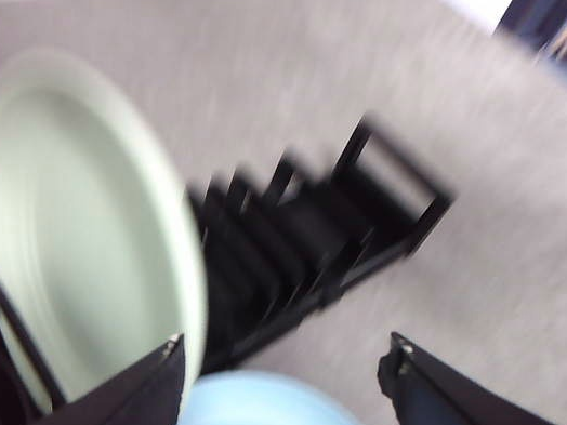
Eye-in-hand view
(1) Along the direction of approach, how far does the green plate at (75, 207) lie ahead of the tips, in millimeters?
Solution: 146
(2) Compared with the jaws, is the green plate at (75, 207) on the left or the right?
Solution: left
